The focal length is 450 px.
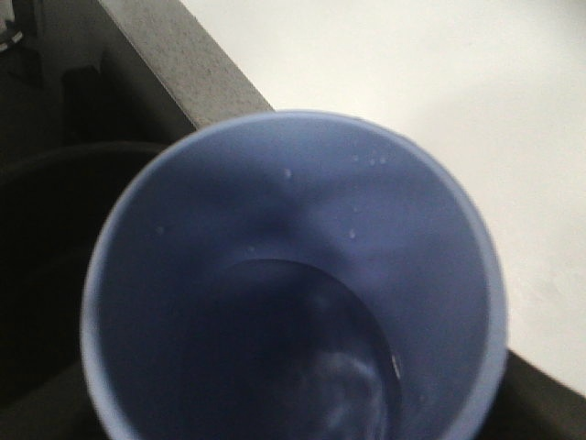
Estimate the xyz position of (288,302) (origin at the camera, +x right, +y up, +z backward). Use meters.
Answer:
(-0.002, -0.026, -0.126)

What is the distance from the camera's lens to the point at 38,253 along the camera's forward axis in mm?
186

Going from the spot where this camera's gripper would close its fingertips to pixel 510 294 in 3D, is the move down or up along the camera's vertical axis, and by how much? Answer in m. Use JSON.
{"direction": "down", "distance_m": 0.033}

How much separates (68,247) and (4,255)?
0.03 meters

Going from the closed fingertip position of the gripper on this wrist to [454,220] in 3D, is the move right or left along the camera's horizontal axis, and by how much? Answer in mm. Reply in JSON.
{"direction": "right", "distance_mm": 31}

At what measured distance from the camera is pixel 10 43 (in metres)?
0.41

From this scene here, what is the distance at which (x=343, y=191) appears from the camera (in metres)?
0.11

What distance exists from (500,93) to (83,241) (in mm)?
269

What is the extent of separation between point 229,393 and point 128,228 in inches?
1.89

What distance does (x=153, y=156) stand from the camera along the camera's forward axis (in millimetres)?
175

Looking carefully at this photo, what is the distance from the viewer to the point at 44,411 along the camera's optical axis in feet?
0.21

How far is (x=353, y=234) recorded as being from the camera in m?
0.12

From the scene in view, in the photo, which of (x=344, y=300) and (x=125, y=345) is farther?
(x=344, y=300)

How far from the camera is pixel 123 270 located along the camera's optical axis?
0.273 ft

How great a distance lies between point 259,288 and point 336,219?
3.0 cm

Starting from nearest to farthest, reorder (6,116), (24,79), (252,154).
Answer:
1. (252,154)
2. (6,116)
3. (24,79)

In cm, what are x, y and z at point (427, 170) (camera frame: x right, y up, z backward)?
(2.7, 0.8, -9.1)

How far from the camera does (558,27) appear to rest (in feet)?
0.87

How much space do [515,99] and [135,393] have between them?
0.30 m

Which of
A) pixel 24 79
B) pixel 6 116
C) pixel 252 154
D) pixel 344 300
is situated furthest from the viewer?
pixel 24 79

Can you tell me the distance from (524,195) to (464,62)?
0.10 metres

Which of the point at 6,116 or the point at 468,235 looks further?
the point at 6,116

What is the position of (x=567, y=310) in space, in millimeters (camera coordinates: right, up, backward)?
(192, -71, -321)

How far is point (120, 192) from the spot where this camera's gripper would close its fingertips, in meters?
0.11

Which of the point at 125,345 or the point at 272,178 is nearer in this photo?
the point at 125,345

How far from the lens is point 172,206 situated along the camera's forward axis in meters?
0.10

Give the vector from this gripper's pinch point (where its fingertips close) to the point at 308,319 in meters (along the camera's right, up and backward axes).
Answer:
(0.003, 0.001, -0.008)
